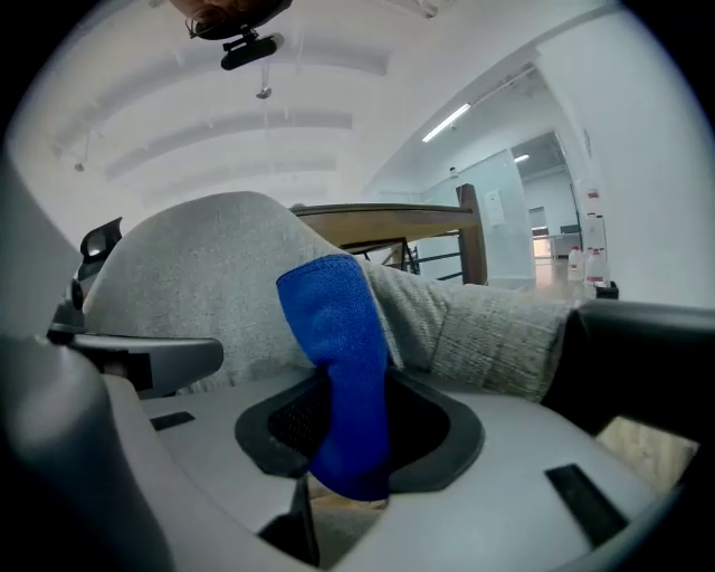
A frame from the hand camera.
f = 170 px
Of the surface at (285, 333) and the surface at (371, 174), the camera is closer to the surface at (285, 333).
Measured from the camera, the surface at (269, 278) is 0.15 m away.
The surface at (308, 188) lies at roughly 4.55 m from the camera.
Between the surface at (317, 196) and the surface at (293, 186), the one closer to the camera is the surface at (293, 186).
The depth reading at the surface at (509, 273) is 2.51 m.
